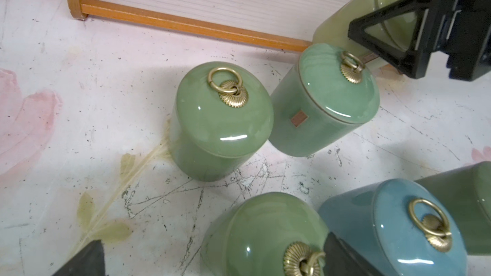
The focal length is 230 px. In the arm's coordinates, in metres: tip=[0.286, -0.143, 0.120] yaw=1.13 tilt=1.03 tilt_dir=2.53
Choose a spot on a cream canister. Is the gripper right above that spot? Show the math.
Cream canister: pixel (336, 20)
Going straight down, the gripper lands at: (182, 261)
Error right in the picture ≈ 0.150 m
Error up in the picture ≈ 0.221 m
Picture right, in the arm's axes = (cos(yaw), sin(yaw)) = (cos(1.13), sin(1.13)) = (0.427, 0.904)
Picture up, in the arm's axes = (-sin(yaw), cos(yaw)) = (-0.904, 0.427)
Move = error right × picture right + error up × picture up = 0.150 × (0.427, 0.904) + 0.221 × (-0.904, 0.427) = (-0.136, 0.230) m
Target = tip + move = (0.286, -0.143) + (-0.136, 0.230) = (0.150, 0.087) m
Distance to move = √((-0.136)² + 0.230²) = 0.267 m
Lined up (within 0.02 m)? 0.267 ≥ 0.02, so no
